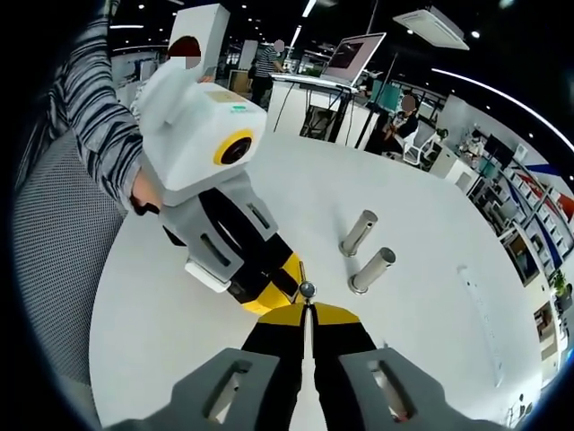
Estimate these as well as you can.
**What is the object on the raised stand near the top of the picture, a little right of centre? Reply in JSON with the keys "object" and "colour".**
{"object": "computer monitor", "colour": "white or silver with a dark screen"}

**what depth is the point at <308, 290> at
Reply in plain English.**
The point at <308, 290> appears at a camera distance of 0.125 m.

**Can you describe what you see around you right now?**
I'm over a white table in what looks like an open office, with my yellow-tipped gripper near a second white, black and yellow gripper held by someone in a striped top. Two silver metal cylinders stand on the table nearby. In the background there are other people, desks, a monitor and strip lights on a dark ceiling.

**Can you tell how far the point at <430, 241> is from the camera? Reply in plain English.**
In camera coordinates, the point at <430, 241> has a depth of 0.310 m.

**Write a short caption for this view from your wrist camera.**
Two yellow-tipped grippers meet over a white table in a busy office.

